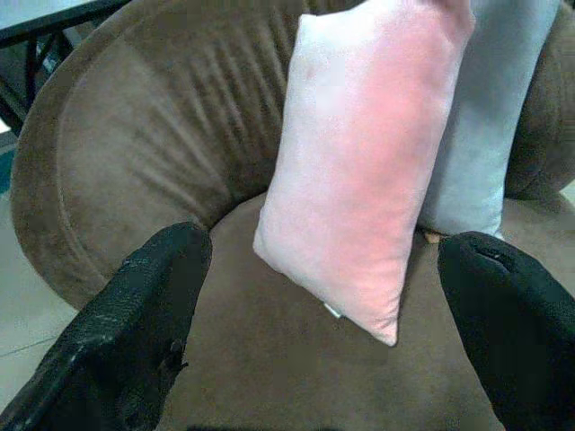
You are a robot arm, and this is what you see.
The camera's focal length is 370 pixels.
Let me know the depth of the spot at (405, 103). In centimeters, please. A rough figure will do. Roughly 38 cm.
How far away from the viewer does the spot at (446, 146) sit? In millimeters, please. The camera is 480 mm from the spot at (446, 146).
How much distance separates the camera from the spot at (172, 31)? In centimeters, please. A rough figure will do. It's 59 cm away.
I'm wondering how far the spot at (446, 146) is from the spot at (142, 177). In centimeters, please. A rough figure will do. Best guess: 45 cm.
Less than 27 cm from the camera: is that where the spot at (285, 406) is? No.
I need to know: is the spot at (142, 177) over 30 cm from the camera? Yes.
